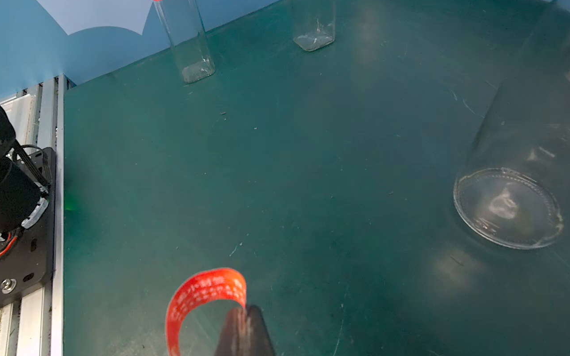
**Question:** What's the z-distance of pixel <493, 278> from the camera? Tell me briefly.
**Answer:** The camera's distance to pixel <493, 278> comes out to 26.7 centimetres.

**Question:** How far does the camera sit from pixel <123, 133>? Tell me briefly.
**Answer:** The photo places pixel <123, 133> at a depth of 40.1 centimetres.

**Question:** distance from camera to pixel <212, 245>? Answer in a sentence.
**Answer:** In this image, the depth of pixel <212, 245> is roughly 29.1 centimetres.

